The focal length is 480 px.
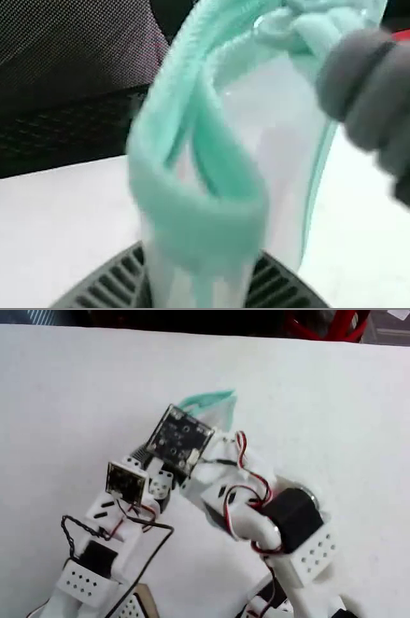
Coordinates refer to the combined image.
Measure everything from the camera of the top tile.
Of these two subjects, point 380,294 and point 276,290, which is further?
point 380,294

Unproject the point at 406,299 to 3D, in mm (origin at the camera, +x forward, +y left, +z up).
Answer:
(307, -126, -91)

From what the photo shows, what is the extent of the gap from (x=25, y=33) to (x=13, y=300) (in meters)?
0.48

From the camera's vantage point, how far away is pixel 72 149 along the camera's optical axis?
2.493 ft

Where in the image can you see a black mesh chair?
[47, 5]

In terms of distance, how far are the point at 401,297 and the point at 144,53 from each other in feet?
1.82

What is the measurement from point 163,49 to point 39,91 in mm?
202

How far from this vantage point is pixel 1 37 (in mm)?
689

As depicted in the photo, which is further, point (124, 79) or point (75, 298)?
point (124, 79)

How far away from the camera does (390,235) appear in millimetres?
362

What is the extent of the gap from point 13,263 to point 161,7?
1.586ft

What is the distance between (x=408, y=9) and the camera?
6.982 feet

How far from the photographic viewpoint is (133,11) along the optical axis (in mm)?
708

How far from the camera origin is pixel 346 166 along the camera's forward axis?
44.4 cm

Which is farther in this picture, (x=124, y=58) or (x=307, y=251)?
(x=124, y=58)

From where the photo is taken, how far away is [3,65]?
71.5 centimetres

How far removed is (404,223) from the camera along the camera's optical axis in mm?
372

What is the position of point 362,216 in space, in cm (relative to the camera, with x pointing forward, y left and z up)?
(38.2, -12.3, -4.8)
